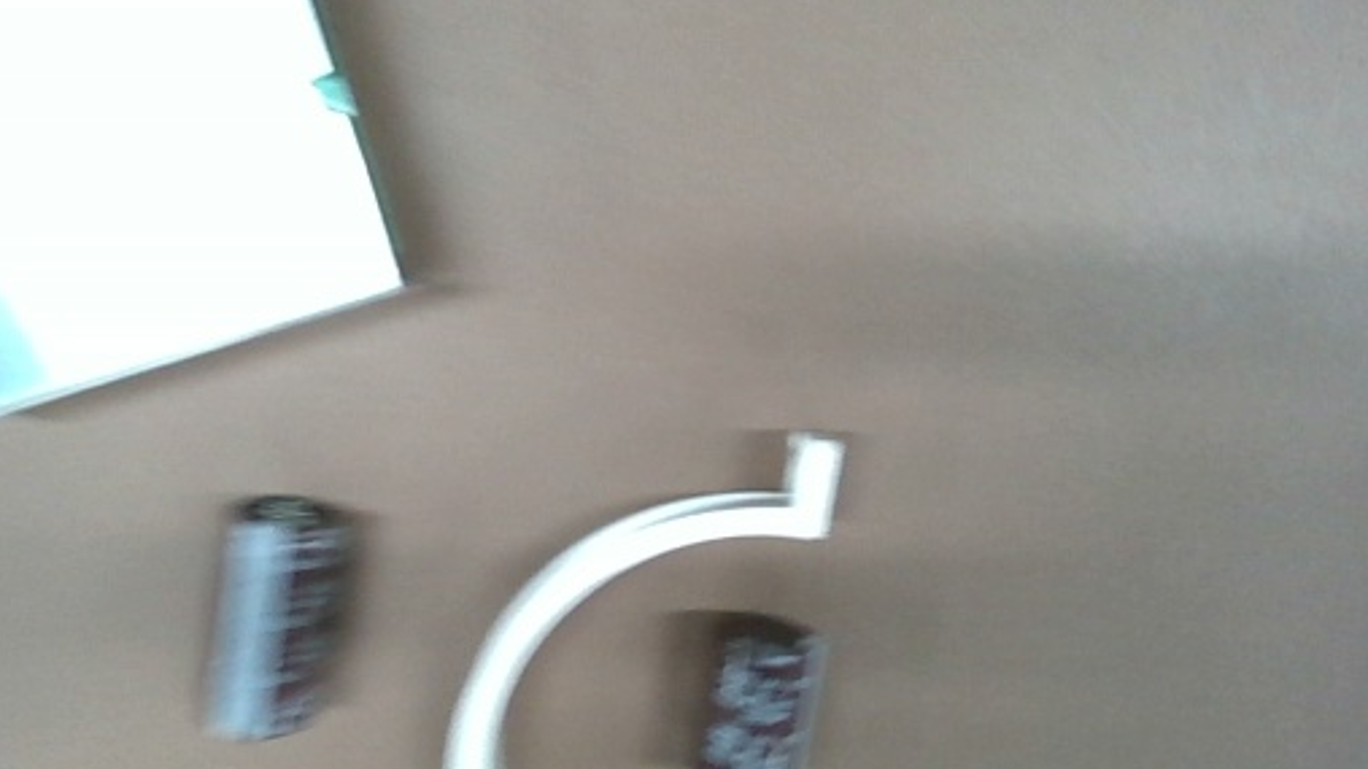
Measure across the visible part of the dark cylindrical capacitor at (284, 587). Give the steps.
Physical span: about 6.6 cm
Edge pixels: (263, 737), (297, 497)
Span in pixels = sqrt((297 - 263)^2 + (737 - 497)^2) = 242 px
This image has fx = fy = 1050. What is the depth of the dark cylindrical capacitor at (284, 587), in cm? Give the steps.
Distance = focal length * physical span / span in pixels = 1050 * 6.6 / 242 = 28.6 cm
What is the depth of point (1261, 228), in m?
0.272
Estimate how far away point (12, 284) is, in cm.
24.9
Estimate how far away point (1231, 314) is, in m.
0.276
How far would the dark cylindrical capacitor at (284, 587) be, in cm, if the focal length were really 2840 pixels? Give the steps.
Distance = focal length * physical span / span in pixels = 2840 * 6.6 / 242 = 77.5 cm
